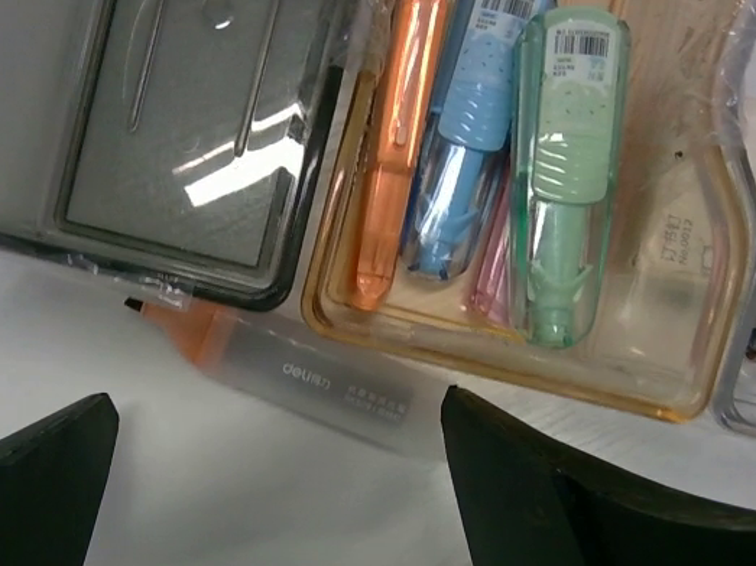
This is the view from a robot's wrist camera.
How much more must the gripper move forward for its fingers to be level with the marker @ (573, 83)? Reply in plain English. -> About 59 millimetres.
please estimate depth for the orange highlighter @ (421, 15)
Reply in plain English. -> Approximately 141 millimetres.
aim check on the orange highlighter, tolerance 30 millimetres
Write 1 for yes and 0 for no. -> 0
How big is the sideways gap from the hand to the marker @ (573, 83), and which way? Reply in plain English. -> Approximately 75 millimetres right.
